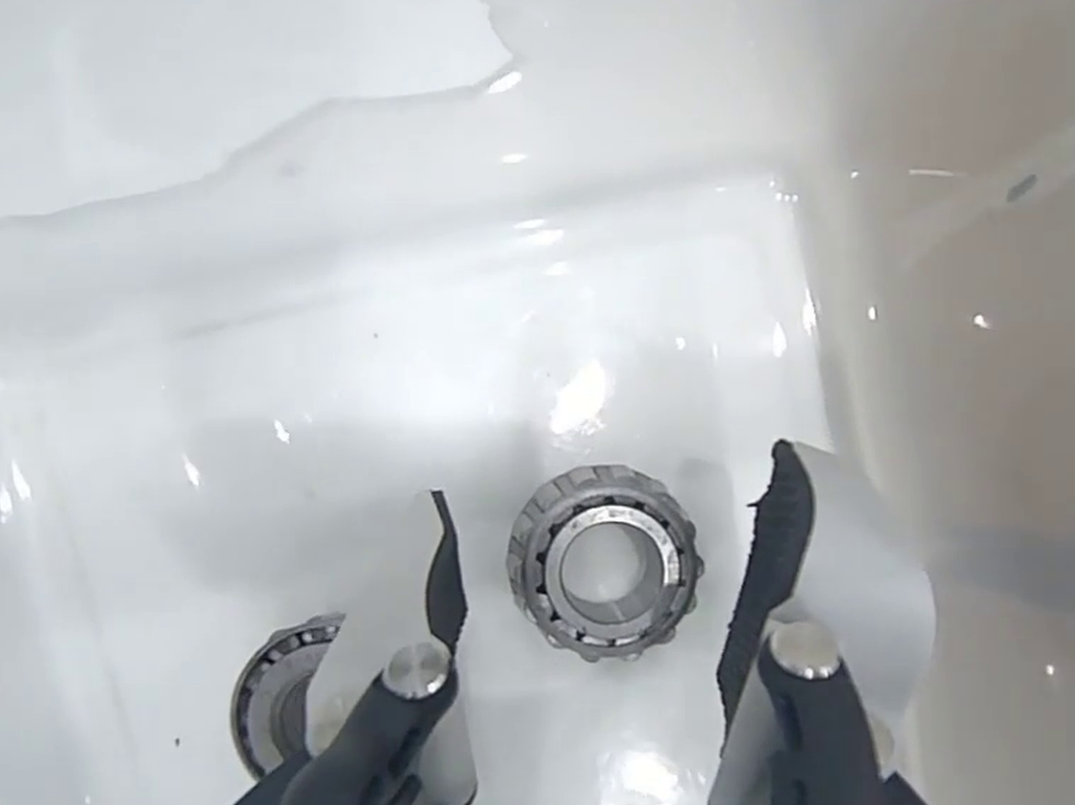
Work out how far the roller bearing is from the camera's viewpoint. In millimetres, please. That's 134 mm.
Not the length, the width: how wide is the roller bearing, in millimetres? 35 mm, roughly.
